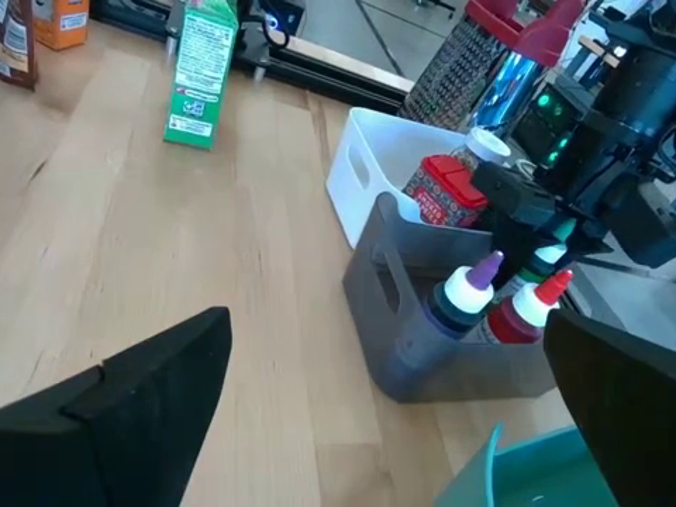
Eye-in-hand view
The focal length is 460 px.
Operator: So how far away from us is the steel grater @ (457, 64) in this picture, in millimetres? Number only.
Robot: 526
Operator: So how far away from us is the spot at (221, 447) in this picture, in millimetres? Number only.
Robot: 250
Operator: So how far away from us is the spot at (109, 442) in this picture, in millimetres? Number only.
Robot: 63
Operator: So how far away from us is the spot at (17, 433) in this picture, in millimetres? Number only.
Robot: 49
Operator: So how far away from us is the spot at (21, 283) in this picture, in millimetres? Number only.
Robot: 270
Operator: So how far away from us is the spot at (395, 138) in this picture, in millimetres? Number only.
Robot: 462
